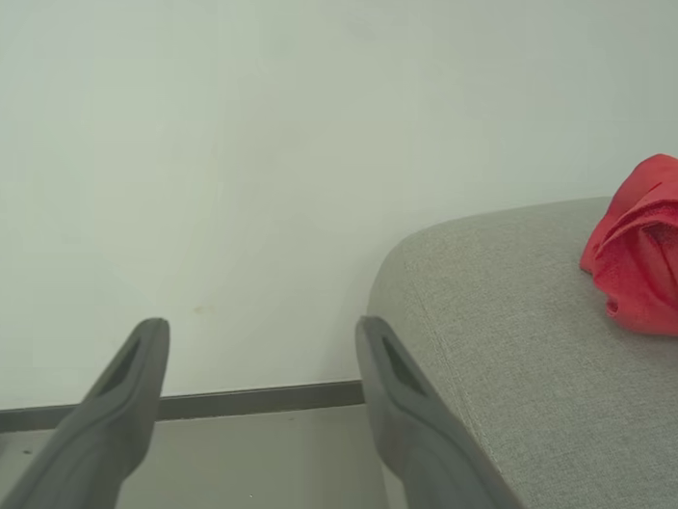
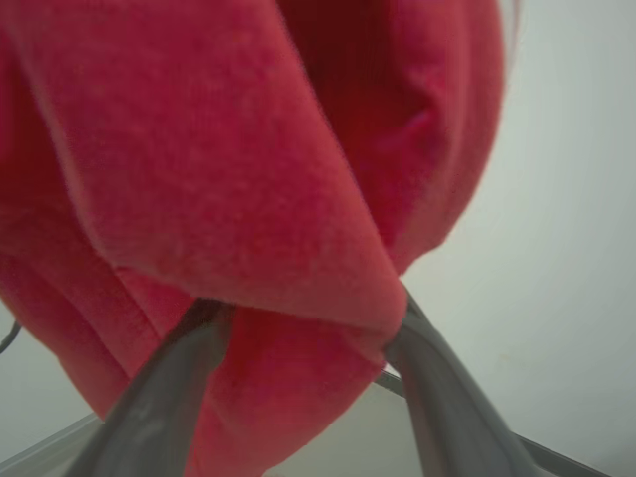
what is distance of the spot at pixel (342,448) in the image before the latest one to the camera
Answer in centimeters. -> 68.8
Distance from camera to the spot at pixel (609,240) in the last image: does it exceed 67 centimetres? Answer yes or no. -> no
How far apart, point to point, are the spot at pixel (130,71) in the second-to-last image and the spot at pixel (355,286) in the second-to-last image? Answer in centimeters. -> 38.8
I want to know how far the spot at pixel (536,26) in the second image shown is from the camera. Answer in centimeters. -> 43.7
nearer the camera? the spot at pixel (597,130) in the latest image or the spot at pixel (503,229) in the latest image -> spot at pixel (597,130) in the latest image
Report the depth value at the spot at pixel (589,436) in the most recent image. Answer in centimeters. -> 49.8
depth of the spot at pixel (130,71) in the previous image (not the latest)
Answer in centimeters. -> 55.0
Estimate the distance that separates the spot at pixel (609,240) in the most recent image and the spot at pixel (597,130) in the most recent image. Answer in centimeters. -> 14.8
